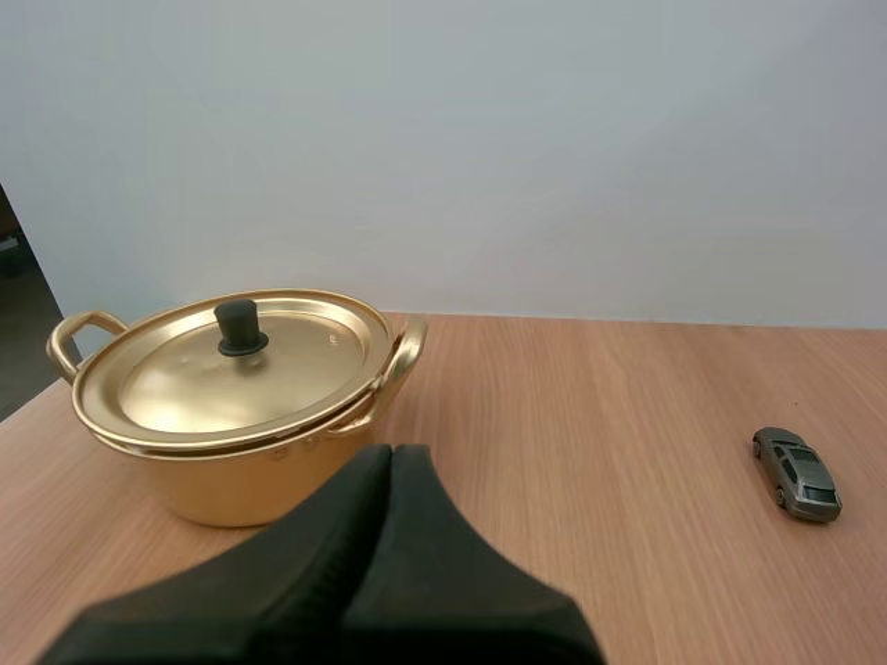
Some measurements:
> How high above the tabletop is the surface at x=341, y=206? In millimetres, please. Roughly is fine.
It's 99 mm up.
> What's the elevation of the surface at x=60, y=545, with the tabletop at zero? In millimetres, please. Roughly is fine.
Its height is 0 mm.
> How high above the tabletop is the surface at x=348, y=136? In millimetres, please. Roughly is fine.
It's 157 mm up.
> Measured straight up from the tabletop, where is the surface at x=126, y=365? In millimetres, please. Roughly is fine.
It's 70 mm up.
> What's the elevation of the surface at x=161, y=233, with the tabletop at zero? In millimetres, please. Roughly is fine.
Its height is 72 mm.
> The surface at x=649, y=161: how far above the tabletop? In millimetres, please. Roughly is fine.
It's 138 mm up.
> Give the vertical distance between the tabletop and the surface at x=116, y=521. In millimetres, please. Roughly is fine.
Its height is 0 mm.
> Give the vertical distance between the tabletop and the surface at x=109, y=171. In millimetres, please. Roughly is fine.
Its height is 130 mm.
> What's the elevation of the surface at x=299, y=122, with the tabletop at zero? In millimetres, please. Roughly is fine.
It's 168 mm up.
